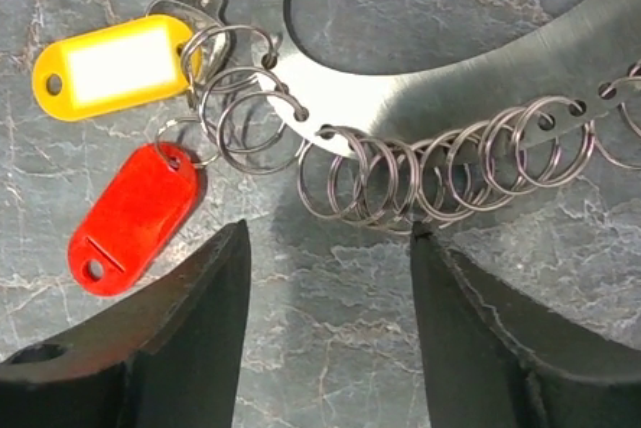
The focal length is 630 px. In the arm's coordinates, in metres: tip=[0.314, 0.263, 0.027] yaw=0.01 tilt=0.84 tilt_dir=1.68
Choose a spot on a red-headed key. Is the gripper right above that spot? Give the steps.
Red-headed key: pixel (137, 214)
Going straight down, the gripper lands at: (337, 224)
Offset right in the picture ~ -0.054 m
Offset up in the picture ~ 0.003 m
Picture right, in the arm's axes = (cos(yaw), sin(yaw)) = (cos(0.01), sin(0.01)) = (1.000, 0.010)
Picture up, in the arm's axes = (-sin(yaw), cos(yaw)) = (-0.010, 1.000)
Move = offset right * picture right + offset up * picture up = -0.054 * (1.000, 0.010) + 0.003 * (-0.010, 1.000) = (-0.054, 0.002) m
Target = tip + move = (0.314, 0.263) + (-0.054, 0.002) = (0.260, 0.265) m
Distance to move = sqrt((-0.054)**2 + 0.002**2) = 0.054 m
Lined up (within 0.02 m)? 0.054 >= 0.02, so no
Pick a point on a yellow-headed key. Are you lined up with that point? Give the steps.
Yellow-headed key: pixel (107, 70)
Going straight down, the gripper lands at: (337, 224)
Offset right in the picture ~ -0.062 m
Offset up in the picture ~ 0.042 m
Picture right, in the arm's axes = (cos(yaw), sin(yaw)) = (cos(0.01), sin(0.01)) = (1.000, 0.010)
Picture up, in the arm's axes = (-sin(yaw), cos(yaw)) = (-0.010, 1.000)
Move = offset right * picture right + offset up * picture up = -0.062 * (1.000, 0.010) + 0.042 * (-0.010, 1.000) = (-0.062, 0.041) m
Target = tip + move = (0.314, 0.263) + (-0.062, 0.041) = (0.252, 0.304) m
Distance to move = sqrt((-0.062)**2 + 0.041**2) = 0.074 m
Lined up (within 0.02 m)? 0.074 >= 0.02, so no
